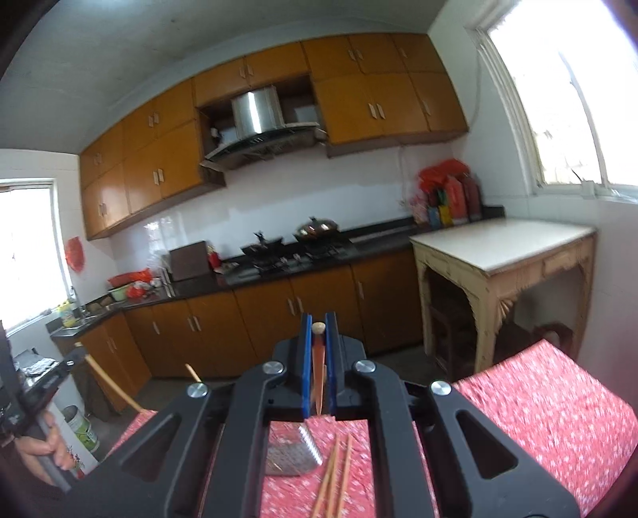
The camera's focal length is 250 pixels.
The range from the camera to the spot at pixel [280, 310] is 148.6cm.
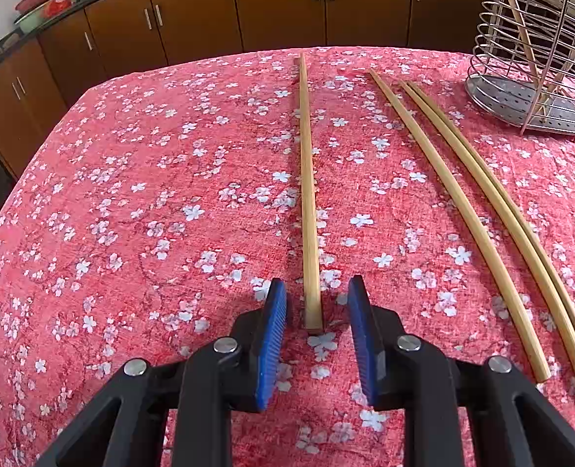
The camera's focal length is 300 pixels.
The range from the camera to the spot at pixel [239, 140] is 19.8cm.
